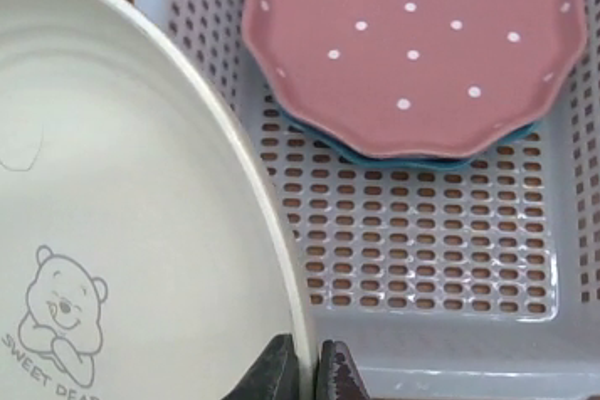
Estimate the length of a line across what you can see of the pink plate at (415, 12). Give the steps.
Real size ≈ 19.1 cm
Edge pixels: (244, 13), (584, 13)
Size in the image = 584 - 244 = 340 px
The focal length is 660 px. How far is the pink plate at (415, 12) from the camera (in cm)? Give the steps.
Depth = focal length · real size / size in the image = 660 · 19.1 / 340 = 37.1 cm
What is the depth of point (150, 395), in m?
0.18
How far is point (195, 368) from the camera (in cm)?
16.7
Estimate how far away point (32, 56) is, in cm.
17.2
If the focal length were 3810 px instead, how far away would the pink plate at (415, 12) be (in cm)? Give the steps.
Depth = focal length · real size / size in the image = 3810 · 19.1 / 340 = 214.0 cm
